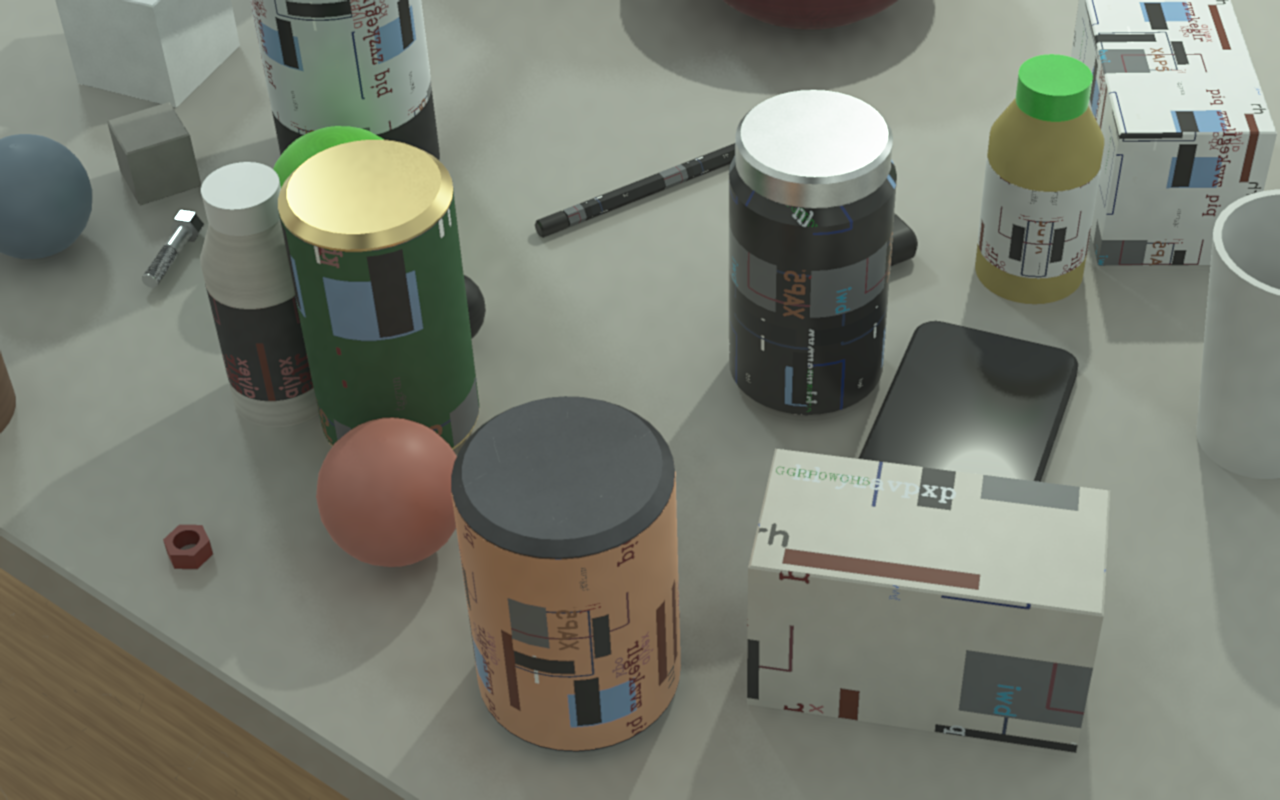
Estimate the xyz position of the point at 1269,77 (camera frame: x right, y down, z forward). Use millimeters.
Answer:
(314, -161, 982)

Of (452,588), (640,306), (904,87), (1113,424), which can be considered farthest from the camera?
(904,87)

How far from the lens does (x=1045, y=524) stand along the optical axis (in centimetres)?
66.7

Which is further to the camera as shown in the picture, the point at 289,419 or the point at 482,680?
the point at 289,419

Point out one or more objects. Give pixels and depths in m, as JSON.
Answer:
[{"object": "ball", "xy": [388, 492], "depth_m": 0.724}, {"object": "block", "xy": [154, 153], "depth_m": 0.920}]

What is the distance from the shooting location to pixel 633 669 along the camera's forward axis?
2.199ft

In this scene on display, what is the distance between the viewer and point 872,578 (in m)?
0.65

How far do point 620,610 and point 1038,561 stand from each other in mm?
140

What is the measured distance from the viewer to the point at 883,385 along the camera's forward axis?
82.8 centimetres

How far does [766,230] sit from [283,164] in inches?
9.19

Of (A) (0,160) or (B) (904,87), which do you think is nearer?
(A) (0,160)

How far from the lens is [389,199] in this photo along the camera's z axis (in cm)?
73.2

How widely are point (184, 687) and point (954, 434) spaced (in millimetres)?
319

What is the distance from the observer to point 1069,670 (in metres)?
0.66

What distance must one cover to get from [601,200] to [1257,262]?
0.30 meters

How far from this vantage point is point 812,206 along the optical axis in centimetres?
73.7

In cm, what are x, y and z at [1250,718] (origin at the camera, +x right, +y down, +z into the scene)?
(21.7, 11.3, 69.8)

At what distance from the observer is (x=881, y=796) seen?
0.68m
